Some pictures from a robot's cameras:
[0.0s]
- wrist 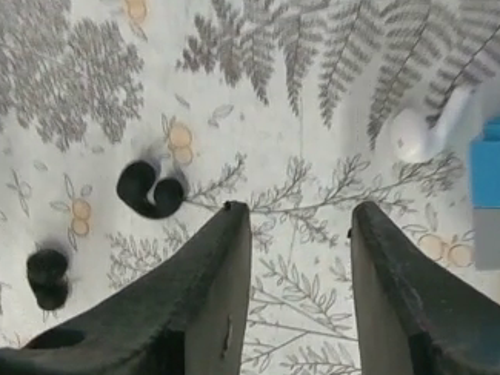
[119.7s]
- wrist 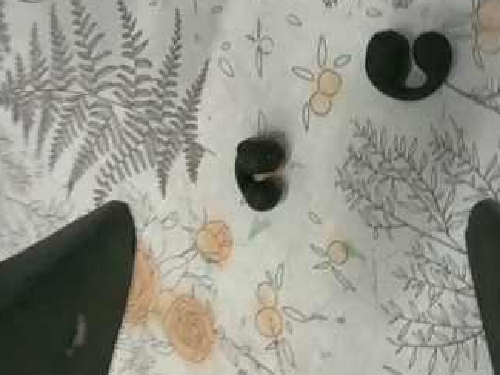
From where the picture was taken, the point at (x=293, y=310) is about 25 centimeters away.
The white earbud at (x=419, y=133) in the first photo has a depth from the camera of 22 centimeters.
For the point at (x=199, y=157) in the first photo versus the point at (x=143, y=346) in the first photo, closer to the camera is the point at (x=143, y=346) in the first photo.
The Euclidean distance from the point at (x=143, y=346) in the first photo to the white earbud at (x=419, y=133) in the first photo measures 16 centimeters.
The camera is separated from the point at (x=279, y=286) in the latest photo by 25 centimeters.
